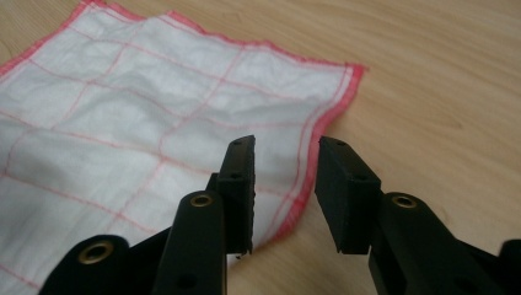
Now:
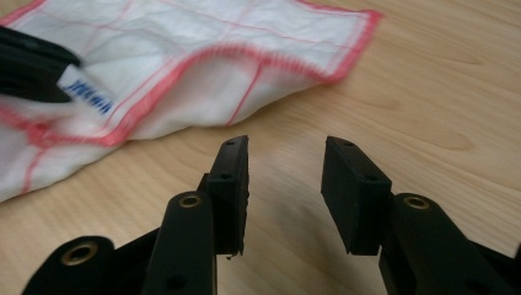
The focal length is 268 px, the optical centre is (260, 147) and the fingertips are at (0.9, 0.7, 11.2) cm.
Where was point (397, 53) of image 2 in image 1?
[380, 113]
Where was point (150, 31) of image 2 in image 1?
[137, 91]
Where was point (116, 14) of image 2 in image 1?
[105, 67]
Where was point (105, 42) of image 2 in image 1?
[92, 102]
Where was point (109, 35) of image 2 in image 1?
[98, 92]
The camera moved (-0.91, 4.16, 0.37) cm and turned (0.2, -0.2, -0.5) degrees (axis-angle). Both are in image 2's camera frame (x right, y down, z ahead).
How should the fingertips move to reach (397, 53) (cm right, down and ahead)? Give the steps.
Match in image 1: (380, 113)
Lens distortion: small
Without the rotation = (380, 113) rotated by (-0.2, 0.2, 0.5) degrees = (381, 115)
Parallax in y = 115 - 53 = 62 px
Pixels from centre = 115 - 147 = -32 px
Depth = (focal length × move down - pixels from centre × move ahead) / parallax = (268 × 4.16 - (-32) × 0.37) / 62 = (1114.88 - (-11.84)) / 62 = 1126.72 / 62 = 18.2 cm
Right of the camera ≈ 9.5 cm
Down from the camera ≈ -6.4 cm
Offset = (right, down, depth) - fingertips = (9.5, -6.4, 18.2) - (0.9, 0.7, 11.2) = (8.6, -7.1, 7.0) cm
Would closing now pinch that exact spot? no
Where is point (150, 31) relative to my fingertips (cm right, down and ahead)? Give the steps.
Match in image 1: (137, 91)
Lens distortion: small
Without the rotation = (137, 91) rotated by (-0.2, 0.2, 0.5) degrees = (139, 91)
Parallax in y = 91 - 31 = 60 px
Pixels from centre = 91 - 147 = -56 px
Depth = (focal length × move down - pixels from centre × move ahead) / parallax = (268 × 4.16 - (-56) × 0.37) / 60 = (1114.88 - (-20.72)) / 60 = 1135.6 / 60 = 18.9 cm
Right of the camera = (x - centre x) × depth / focal length = (150 - 260) × 18.9 / 268 = -7.8 cm
Down from the camera = (y - centre y) × depth / focal length = (31 - 147) × 18.9 / 268 = -8.2 cm
Offset = (right, down, depth) - fingertips = (-7.8, -8.2, 18.9) - (0.9, 0.7, 11.2) = (-8.7, -8.9, 7.7) cm
Would closing now pinch that exact spot? no
